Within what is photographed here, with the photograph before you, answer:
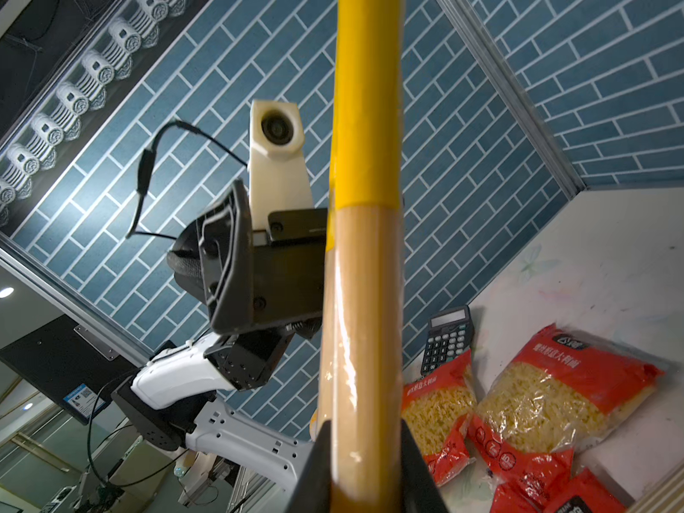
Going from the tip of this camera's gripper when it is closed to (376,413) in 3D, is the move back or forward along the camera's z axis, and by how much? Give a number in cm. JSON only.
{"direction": "back", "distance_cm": 3.4}

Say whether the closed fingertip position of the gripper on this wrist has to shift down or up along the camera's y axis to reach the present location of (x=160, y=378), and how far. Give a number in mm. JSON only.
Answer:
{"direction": "down", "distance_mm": 78}

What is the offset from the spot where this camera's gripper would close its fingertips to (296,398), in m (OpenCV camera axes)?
(-0.123, 0.301, 0.672)

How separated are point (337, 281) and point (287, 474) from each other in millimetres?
452

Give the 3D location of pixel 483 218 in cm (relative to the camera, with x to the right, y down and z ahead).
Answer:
(35.9, -8.8, 71.3)

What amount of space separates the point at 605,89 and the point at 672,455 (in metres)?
0.542

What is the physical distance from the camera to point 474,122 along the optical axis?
2.210 feet

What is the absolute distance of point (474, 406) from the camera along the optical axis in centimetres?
44.5

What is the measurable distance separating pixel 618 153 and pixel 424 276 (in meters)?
0.458

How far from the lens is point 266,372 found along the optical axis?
0.278 metres

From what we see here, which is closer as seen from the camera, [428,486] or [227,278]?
[428,486]

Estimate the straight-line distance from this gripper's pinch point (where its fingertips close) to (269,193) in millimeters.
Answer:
145

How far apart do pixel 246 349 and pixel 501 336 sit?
0.483 m

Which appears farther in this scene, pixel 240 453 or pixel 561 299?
pixel 561 299

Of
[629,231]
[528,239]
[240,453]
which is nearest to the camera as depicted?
[240,453]

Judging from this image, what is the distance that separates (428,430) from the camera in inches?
17.89

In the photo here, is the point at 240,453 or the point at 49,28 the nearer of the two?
the point at 240,453

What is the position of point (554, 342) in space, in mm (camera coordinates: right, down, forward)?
(304, 115, 390)

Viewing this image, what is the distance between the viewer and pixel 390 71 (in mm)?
65

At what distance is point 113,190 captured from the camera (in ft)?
2.138

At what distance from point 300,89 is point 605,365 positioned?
0.682m

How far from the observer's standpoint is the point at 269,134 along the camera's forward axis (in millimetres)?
191

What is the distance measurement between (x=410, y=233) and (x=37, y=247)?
82.1 centimetres

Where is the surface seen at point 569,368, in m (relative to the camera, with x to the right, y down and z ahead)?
(0.287, 0.132, 0.342)

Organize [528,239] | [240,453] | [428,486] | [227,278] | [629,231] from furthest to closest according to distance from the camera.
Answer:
[528,239] → [629,231] → [240,453] → [227,278] → [428,486]

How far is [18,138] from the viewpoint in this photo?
0.627 m

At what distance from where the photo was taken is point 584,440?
12.14 inches
